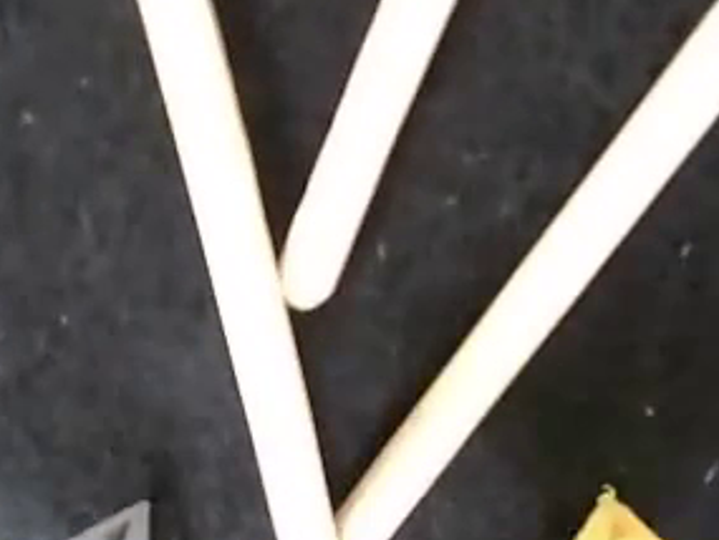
The distance from the camera to pixel [134, 410] comes out to 4 inches.
The actual distance between pixel [134, 410] and pixel [531, 29] is close to 2 inches.
In the real scene, pixel [46, 304] and pixel [546, 23] are separated by 2 inches, point to point.
In camera coordinates, pixel [571, 193] has a depth of 4 inches.
Relative to the camera, pixel [531, 29] sits at a depth of 4 inches.
Pixel [46, 304] has a depth from the camera of 4 inches.
